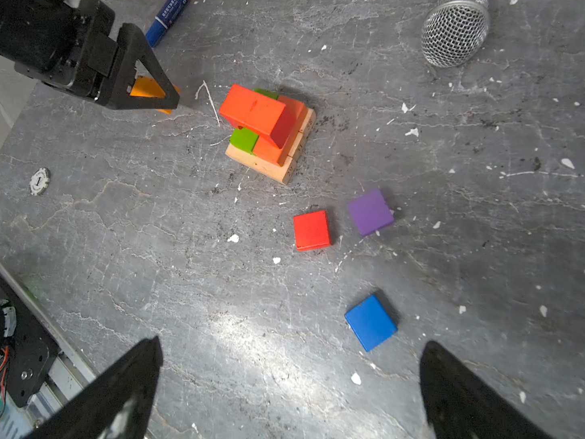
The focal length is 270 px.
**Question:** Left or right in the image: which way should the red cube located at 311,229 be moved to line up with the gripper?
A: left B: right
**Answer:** A

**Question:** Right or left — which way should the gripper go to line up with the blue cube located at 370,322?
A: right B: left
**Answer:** A

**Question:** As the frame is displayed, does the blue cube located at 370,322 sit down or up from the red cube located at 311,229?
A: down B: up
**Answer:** A

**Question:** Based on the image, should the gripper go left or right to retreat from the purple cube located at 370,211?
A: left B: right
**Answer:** A

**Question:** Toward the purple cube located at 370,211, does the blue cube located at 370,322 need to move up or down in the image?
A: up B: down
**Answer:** A

